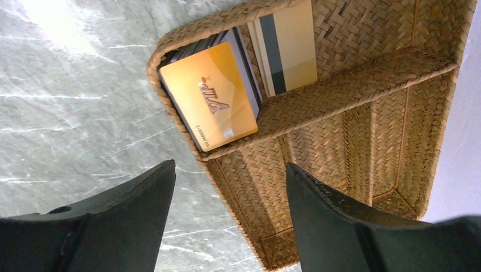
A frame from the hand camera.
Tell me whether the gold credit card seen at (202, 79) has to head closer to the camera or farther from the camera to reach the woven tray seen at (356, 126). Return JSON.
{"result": "farther"}
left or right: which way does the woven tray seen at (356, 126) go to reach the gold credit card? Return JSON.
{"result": "left"}
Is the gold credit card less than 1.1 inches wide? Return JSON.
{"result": false}
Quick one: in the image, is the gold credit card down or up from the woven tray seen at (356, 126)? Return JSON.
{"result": "up"}
